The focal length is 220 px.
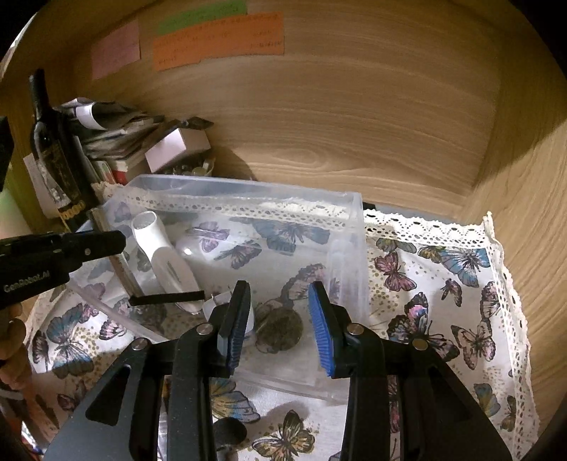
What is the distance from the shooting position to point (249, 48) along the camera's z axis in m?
0.207

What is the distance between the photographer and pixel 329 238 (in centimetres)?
24.9

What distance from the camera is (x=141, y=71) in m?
0.232

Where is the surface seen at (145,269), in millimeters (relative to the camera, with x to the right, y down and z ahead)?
(-148, 39, 210)

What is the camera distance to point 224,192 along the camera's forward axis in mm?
229

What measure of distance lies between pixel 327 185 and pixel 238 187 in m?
0.165

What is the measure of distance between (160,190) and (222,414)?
0.842ft

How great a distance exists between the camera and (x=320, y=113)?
0.836 feet

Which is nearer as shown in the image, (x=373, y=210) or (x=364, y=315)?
(x=364, y=315)

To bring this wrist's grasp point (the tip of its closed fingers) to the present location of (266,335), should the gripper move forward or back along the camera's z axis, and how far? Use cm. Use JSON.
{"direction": "forward", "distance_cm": 3.7}

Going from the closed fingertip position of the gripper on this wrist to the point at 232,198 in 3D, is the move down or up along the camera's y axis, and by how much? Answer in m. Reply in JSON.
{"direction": "up", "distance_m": 0.081}

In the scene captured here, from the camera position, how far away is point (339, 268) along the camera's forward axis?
0.216 metres

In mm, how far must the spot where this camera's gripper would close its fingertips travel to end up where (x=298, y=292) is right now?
72

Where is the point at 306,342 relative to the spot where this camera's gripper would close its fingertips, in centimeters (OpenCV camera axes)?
(2.1, 5.0, 3.2)

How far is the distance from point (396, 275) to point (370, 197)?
15.5 centimetres

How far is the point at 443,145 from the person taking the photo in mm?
229

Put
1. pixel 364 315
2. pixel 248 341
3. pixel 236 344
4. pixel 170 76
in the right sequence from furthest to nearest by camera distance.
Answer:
pixel 170 76, pixel 248 341, pixel 364 315, pixel 236 344

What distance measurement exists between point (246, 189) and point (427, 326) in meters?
0.224

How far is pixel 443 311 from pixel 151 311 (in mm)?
290

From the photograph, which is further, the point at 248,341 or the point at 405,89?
the point at 405,89

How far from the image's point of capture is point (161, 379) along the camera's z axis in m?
0.056

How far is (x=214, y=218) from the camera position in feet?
0.901

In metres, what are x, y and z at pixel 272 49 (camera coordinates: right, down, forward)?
(-0.008, -0.236, 0.204)

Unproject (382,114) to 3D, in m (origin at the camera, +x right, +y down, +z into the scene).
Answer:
(0.137, -0.158, 0.233)

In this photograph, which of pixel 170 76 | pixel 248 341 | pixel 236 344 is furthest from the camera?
pixel 170 76

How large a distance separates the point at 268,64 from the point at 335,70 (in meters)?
0.086

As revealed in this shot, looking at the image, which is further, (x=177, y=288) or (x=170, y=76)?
(x=170, y=76)
